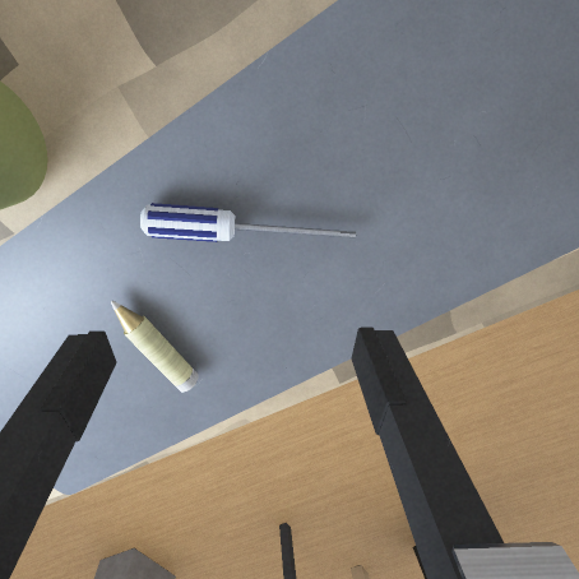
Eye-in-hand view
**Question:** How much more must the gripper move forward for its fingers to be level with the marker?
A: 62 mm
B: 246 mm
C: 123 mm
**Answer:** A

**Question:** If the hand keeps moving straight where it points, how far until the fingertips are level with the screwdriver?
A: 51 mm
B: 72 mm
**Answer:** B

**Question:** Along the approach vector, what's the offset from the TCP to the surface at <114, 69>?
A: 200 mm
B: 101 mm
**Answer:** B

